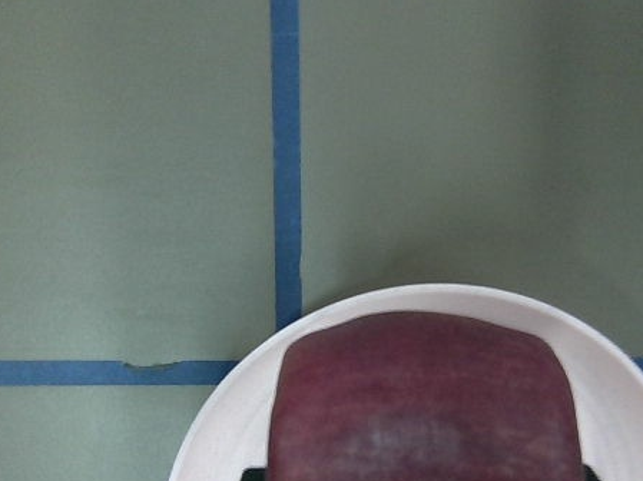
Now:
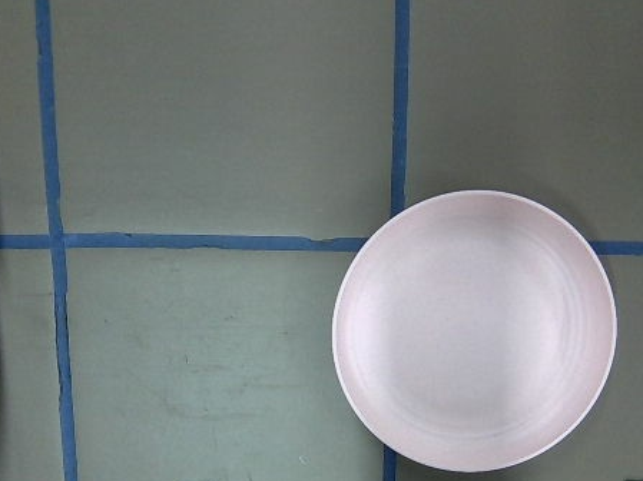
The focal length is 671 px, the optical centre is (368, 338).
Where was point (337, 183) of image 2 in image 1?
[172, 262]
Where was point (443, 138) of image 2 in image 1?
[370, 174]
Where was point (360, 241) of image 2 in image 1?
[222, 366]
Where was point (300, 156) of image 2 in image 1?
[97, 213]
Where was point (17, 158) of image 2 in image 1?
out of view
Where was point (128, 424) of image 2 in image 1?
out of view
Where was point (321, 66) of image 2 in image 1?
[126, 38]
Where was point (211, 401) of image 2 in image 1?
out of view
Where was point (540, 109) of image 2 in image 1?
[556, 117]
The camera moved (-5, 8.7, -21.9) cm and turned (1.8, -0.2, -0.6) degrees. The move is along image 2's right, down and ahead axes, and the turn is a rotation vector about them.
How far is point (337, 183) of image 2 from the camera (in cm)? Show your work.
Same point in image 1: (172, 262)
Lens distortion: small
With the camera's turn undone = (172, 262) rotated by (-1.8, 0.2, 0.6) degrees = (176, 281)
Shift in x = 176 - 337 = -161 px
Pixels from centre = 176 - 368 = -192 px
Depth = (focal length · move right - pixels from centre · move ahead) / shift = (671 · (-5) - (-192) · (-21.9)) / (-161) = (-3355 - 4204.8) / (-161) = -7559.8 / (-161) = 47.0 cm
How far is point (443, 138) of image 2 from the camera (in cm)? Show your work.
Same point in image 1: (370, 174)
Lens distortion: small
With the camera's turn undone = (370, 174) rotated by (-1.8, 0.2, 0.6) degrees = (374, 196)
Shift in x = 374 - 443 = -69 px
Pixels from centre = 374 - 368 = 6 px
Depth = (focal length · move right - pixels from centre · move ahead) / shift = (671 · (-5) - 6 · (-21.9)) / (-69) = (-3355 - (-131.4)) / (-69) = -3223.6 / (-69) = 46.7 cm
